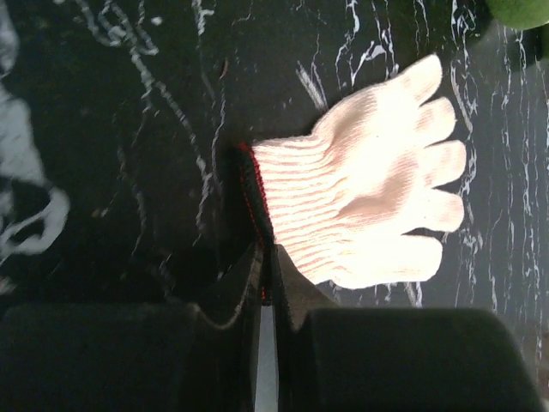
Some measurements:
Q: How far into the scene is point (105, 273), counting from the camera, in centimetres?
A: About 11.5 centimetres.
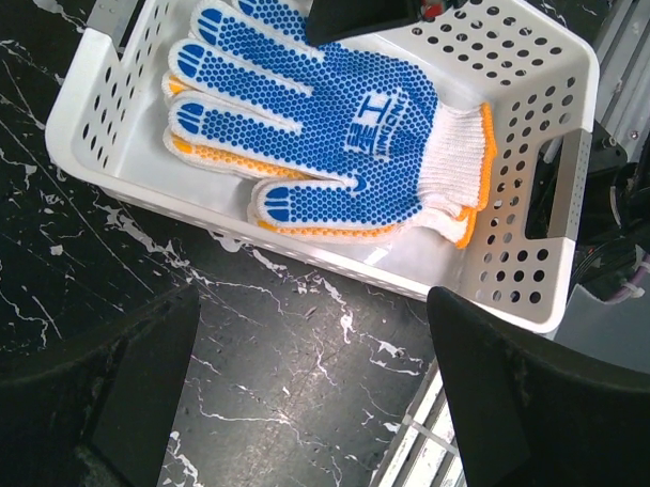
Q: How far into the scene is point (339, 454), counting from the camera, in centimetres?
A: About 28.9 centimetres.
